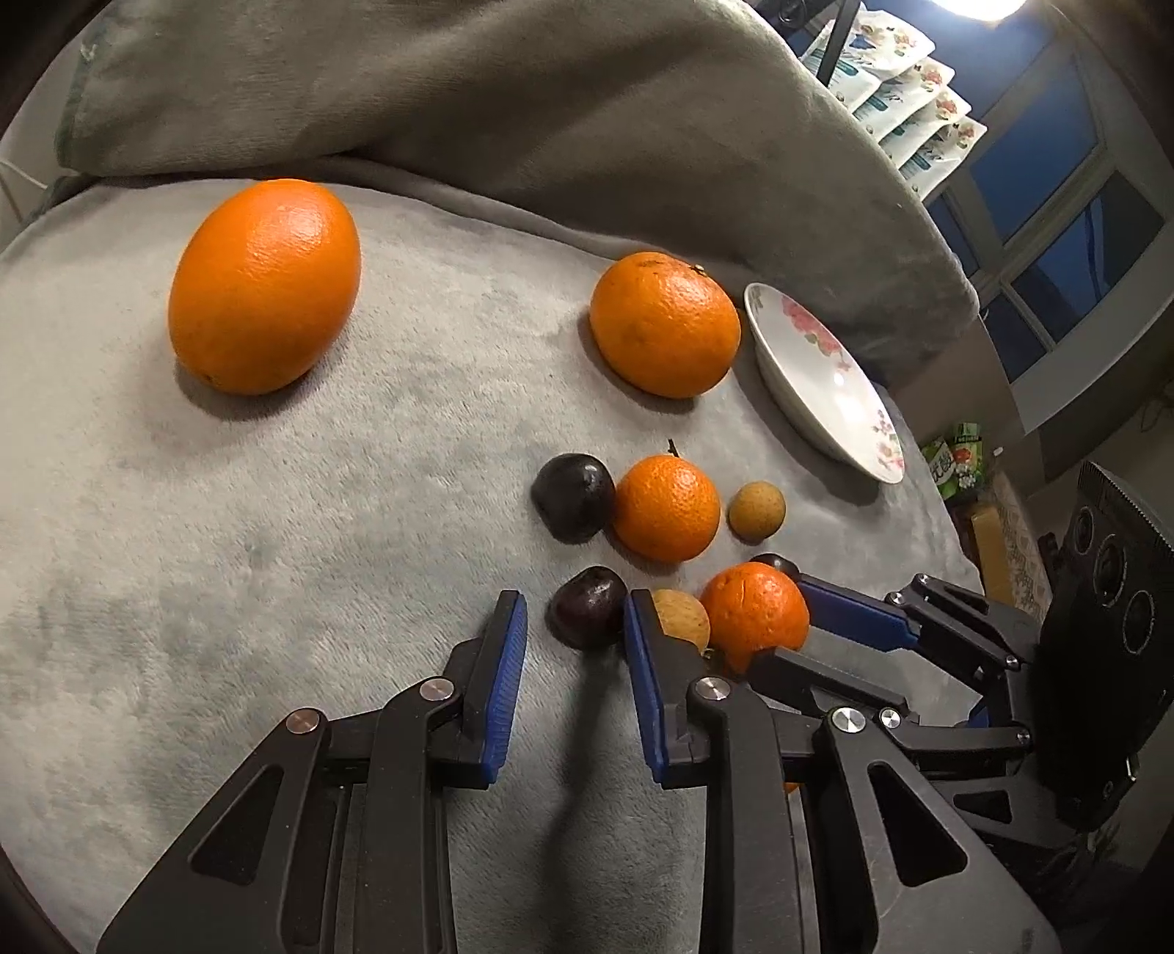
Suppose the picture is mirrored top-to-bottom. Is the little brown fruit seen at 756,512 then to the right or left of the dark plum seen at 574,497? Right
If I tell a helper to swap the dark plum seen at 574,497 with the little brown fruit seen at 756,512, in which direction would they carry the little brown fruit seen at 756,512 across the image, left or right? Left
